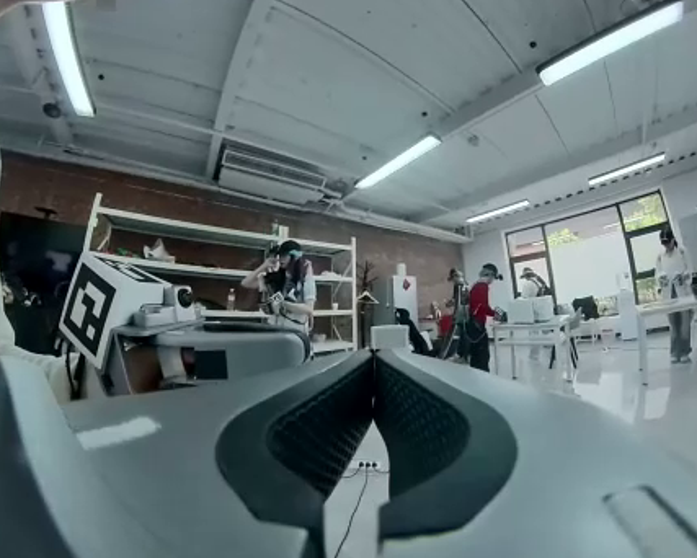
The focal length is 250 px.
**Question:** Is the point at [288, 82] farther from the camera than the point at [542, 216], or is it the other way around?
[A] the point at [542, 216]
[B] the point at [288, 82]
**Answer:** A

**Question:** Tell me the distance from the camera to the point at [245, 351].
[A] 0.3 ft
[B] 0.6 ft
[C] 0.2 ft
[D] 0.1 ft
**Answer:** B

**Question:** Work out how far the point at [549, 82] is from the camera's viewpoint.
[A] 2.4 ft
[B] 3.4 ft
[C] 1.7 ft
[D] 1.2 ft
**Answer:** B

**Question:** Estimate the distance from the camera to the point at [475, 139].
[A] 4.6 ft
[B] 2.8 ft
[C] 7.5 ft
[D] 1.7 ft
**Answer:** C

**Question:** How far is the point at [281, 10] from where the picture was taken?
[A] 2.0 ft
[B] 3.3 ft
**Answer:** B

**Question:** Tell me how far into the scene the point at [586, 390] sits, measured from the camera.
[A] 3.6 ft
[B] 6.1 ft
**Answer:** B

